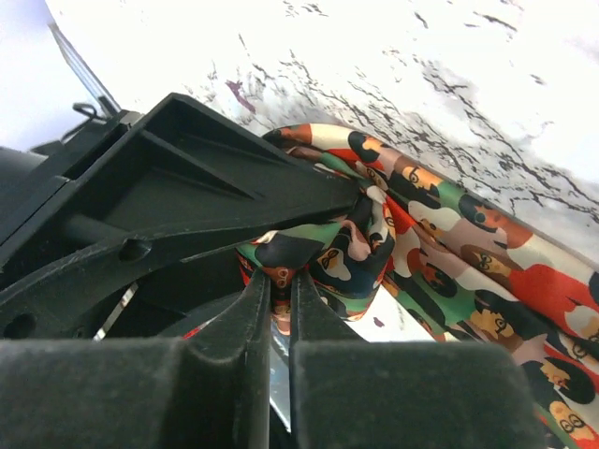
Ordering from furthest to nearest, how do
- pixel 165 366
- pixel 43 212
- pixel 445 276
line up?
pixel 445 276 → pixel 43 212 → pixel 165 366

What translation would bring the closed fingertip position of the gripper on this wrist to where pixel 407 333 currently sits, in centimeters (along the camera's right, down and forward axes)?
(6.0, 3.5, 3.8)

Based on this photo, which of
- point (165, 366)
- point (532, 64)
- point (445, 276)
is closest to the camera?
point (165, 366)

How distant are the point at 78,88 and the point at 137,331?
755 mm

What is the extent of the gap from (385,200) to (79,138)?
11.5 cm

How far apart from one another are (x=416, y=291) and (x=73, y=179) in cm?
13.0

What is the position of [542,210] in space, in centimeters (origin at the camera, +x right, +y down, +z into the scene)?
(6.4, -0.4, 9.6)

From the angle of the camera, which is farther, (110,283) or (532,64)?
(110,283)

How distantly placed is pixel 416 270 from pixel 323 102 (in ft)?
0.25

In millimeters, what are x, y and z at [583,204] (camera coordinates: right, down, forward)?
(68, -5, 87)

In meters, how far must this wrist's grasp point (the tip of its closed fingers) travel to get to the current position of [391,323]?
0.08

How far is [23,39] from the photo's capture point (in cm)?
61.2

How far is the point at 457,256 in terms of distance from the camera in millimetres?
121

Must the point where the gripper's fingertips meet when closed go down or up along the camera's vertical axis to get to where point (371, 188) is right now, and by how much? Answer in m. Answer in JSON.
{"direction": "up", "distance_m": 0.034}

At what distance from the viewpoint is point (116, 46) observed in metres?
0.35

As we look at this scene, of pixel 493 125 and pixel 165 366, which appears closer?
pixel 165 366

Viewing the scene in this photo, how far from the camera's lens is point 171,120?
137 millimetres

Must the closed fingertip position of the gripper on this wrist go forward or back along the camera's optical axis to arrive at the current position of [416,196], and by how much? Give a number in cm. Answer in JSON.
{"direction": "back", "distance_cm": 2.6}

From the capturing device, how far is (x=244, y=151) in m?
0.14

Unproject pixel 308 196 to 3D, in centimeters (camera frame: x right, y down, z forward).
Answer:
(0.2, -1.1, 13.5)

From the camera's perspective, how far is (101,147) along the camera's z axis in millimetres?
130

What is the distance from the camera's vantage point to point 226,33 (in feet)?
0.58

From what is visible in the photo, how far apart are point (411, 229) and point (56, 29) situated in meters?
0.75

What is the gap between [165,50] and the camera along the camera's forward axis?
254 mm

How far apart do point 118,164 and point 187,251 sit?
0.04 m

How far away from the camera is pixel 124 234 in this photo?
10.6 cm

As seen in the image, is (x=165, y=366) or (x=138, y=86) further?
(x=138, y=86)
